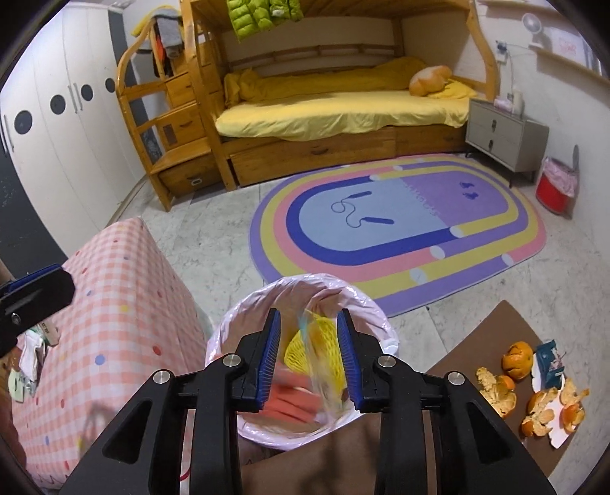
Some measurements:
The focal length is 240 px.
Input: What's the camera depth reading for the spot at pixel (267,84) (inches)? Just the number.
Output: 65.5
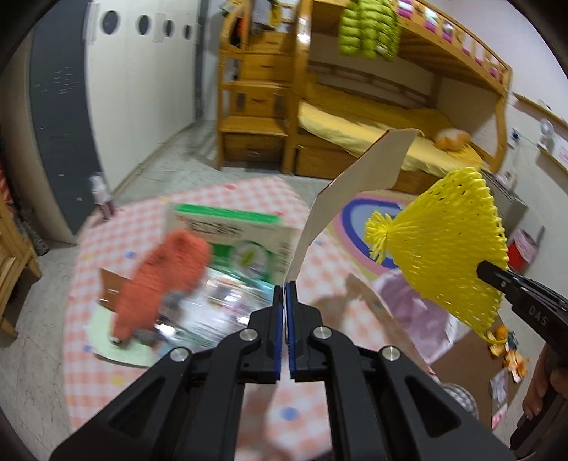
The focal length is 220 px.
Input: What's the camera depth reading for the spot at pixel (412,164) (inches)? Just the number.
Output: 49.1
